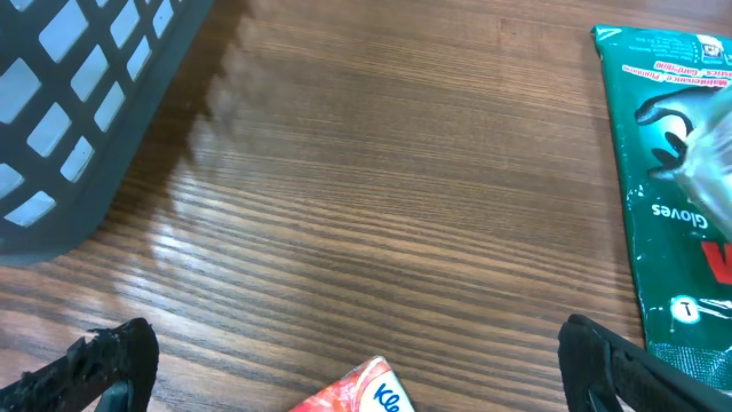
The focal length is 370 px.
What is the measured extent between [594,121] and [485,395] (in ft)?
0.732

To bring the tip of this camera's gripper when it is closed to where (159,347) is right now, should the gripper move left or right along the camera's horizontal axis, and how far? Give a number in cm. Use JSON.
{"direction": "left", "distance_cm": 4.8}

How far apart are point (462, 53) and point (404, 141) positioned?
11.1 centimetres

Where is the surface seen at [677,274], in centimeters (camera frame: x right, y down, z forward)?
(18.6, 4.0, 21.9)

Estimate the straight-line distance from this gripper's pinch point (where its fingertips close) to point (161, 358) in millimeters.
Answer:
48

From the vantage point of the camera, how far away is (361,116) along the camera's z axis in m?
0.270

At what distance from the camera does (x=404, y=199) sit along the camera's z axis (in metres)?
0.240

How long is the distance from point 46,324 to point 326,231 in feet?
0.498

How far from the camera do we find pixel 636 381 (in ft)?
0.216

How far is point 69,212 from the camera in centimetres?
18.4

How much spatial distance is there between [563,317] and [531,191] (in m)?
0.084

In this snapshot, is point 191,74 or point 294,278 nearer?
point 294,278

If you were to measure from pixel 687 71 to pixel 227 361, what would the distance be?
39.3 cm

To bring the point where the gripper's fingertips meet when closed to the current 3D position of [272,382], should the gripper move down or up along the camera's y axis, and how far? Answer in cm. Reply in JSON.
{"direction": "down", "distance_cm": 5.4}

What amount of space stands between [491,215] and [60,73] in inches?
9.21

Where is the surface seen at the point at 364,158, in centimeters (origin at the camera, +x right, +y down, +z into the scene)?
(-0.2, -3.3, 25.2)

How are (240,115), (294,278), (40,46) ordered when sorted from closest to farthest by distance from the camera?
(40,46)
(294,278)
(240,115)

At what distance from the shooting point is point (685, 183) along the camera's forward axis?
0.250m

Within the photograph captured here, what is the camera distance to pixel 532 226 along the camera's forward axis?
0.239 meters

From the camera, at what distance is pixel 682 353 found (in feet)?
0.652

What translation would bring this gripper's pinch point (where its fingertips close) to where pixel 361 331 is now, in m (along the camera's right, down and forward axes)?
(-0.002, 0.033, 0.105)

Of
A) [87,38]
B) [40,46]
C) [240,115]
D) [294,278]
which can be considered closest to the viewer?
[40,46]

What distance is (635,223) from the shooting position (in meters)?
0.237

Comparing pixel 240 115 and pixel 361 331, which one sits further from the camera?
pixel 240 115

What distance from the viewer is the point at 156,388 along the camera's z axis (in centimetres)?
8.6

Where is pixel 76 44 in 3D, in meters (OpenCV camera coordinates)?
(-0.125, -0.070, 0.157)

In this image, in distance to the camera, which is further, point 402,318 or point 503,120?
point 503,120
